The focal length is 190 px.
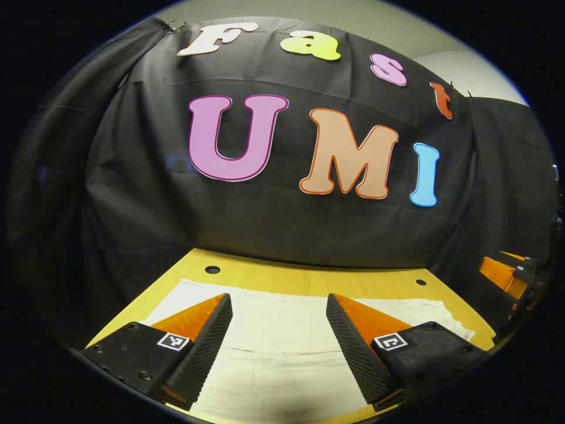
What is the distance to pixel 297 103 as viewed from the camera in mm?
455

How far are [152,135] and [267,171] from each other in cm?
42.5

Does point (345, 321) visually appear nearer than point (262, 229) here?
Yes

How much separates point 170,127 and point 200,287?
0.557 m

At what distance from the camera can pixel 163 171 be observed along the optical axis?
1.697 ft

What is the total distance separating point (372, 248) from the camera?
0.610 m

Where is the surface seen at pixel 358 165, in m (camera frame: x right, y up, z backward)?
(0.226, 0.159, -0.512)

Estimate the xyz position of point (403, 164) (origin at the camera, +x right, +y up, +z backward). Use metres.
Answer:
(0.389, 0.177, -0.499)

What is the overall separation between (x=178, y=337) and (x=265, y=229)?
0.536 metres

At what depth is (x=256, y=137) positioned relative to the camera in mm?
484

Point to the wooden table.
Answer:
(311,277)

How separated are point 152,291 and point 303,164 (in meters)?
0.585

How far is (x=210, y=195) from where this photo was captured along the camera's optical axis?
55.4cm

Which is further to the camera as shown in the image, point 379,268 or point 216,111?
point 379,268

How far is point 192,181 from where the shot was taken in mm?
532

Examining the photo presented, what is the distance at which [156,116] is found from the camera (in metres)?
0.446

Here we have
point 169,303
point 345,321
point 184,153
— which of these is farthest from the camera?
point 184,153

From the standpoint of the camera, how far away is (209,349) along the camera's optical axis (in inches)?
2.71
